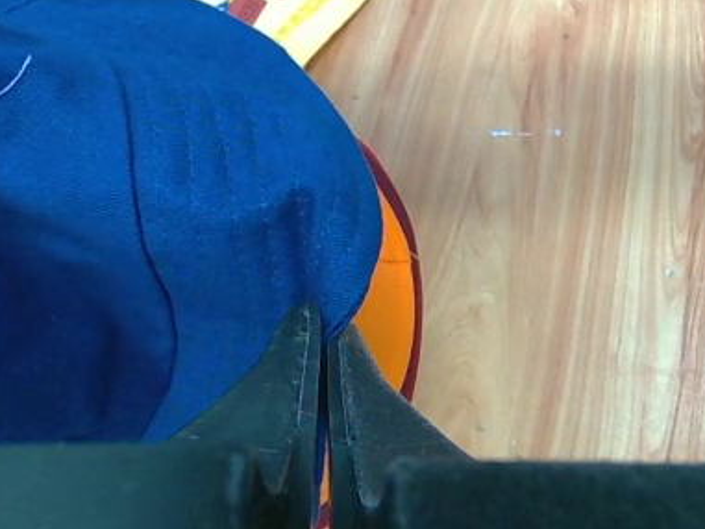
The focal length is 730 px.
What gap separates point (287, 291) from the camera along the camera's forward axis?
0.146m

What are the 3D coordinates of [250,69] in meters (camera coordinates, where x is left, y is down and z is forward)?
(0.024, -0.046, 0.168)

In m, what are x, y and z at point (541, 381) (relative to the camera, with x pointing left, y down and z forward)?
(-0.095, 0.059, 0.369)

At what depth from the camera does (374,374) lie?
0.110m

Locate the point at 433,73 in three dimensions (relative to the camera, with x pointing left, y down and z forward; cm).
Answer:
(-5.2, -12.2, 45.9)

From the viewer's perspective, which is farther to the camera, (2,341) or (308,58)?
(308,58)

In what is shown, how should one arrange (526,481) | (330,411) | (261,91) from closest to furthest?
(526,481), (330,411), (261,91)

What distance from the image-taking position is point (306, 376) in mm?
107

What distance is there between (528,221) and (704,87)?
11.7 cm

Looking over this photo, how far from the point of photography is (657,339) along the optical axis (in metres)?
0.354

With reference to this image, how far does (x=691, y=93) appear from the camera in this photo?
0.390 meters

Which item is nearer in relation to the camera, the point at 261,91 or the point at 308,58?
the point at 261,91

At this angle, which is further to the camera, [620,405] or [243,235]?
[620,405]

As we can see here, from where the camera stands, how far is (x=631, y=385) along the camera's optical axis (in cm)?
35.2

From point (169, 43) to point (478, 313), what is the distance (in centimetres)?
26.0

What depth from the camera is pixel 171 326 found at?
14.7 cm

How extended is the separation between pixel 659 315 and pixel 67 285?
0.301 metres

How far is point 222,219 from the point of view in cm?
14.1

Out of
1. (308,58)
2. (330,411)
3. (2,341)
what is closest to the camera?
(330,411)

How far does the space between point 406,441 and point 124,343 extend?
81mm

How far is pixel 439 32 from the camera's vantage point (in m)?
0.468
